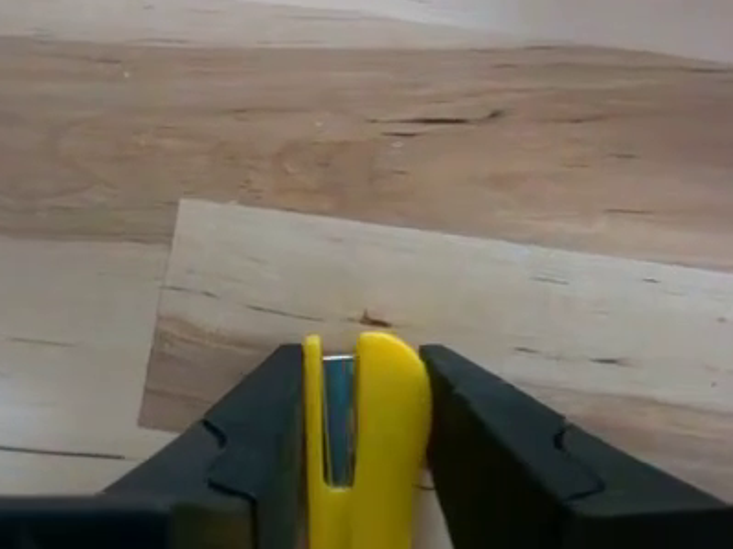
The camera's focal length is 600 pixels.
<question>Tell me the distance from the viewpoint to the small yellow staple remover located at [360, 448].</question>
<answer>3.7 inches</answer>
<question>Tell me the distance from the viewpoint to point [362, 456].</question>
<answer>3.7 inches</answer>
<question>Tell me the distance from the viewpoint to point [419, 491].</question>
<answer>4.0 inches</answer>
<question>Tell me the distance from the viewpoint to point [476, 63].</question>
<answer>4.7 inches</answer>
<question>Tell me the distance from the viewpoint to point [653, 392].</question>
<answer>4.5 inches</answer>
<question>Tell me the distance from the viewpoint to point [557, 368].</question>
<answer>4.5 inches</answer>
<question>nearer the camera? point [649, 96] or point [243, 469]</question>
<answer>Point [243, 469]</answer>
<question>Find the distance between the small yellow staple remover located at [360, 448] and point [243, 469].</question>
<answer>1.4 inches</answer>
